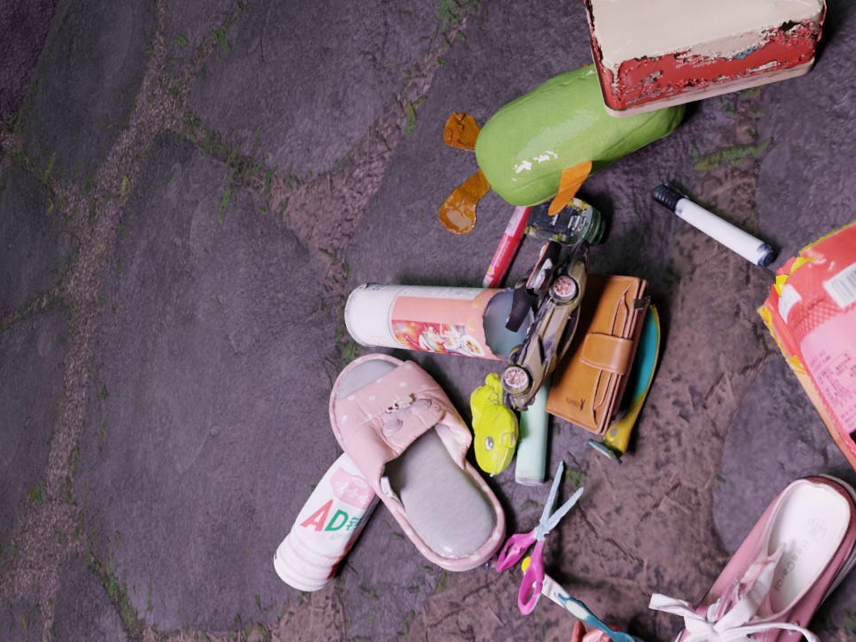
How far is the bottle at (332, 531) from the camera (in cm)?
87.9
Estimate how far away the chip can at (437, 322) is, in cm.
82.7
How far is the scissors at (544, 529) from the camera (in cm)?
71.4
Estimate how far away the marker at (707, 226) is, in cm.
66.4
